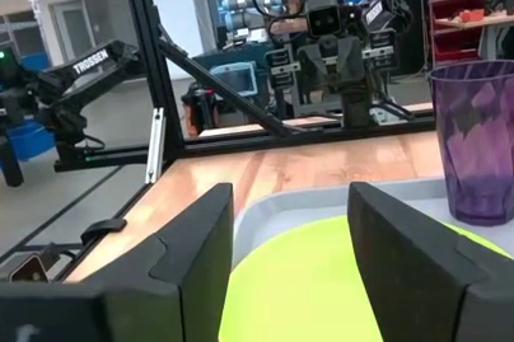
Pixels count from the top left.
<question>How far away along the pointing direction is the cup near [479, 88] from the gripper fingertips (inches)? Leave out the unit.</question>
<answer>11.0</answer>
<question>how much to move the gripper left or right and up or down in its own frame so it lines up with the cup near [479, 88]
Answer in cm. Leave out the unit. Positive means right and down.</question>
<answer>[20.5, 4.5]</answer>
